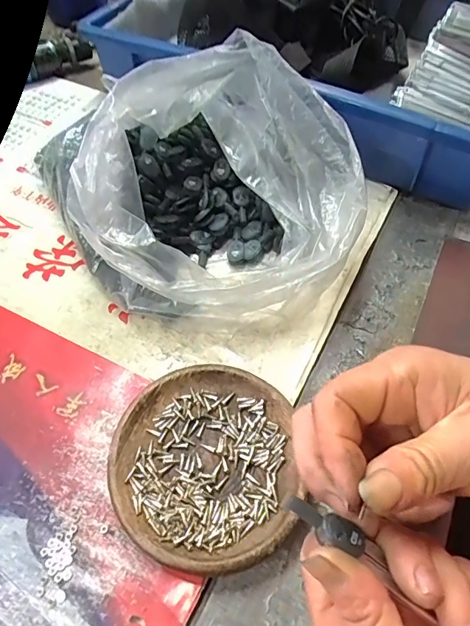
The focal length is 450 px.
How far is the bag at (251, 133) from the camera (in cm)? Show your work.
Edge pixels: (113, 84), (312, 302)
Actual size ≈ 21.8 cm
Size in pixels = sqrt((312 - 113)^2 + (302 - 84)^2) = 295 px
Depth = focal length * actual size / size in pixels = 450 * 21.8 / 295 = 33.3 cm
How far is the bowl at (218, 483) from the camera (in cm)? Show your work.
Edge pixels: (205, 365), (205, 576)
Actual size ≈ 12.4 cm
Size in pixels = 576 - 365 = 211 px
Depth = focal length * actual size / size in pixels = 450 * 12.4 / 211 = 26.4 cm
